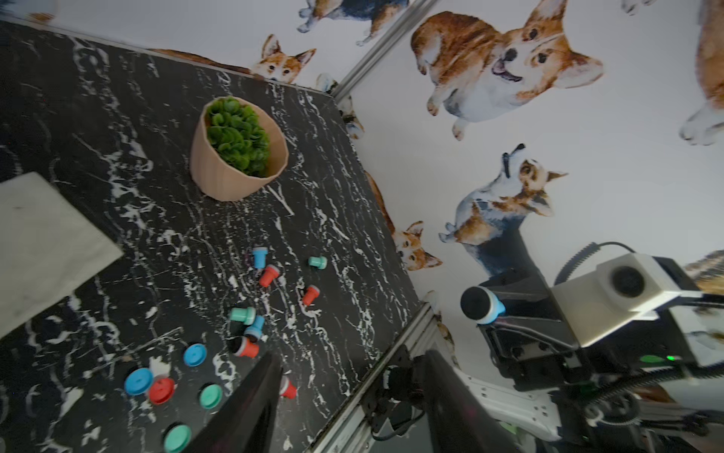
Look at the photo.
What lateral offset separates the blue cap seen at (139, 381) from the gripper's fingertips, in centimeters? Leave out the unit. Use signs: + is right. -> -26.1
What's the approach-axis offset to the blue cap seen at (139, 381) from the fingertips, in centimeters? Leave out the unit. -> 13.0
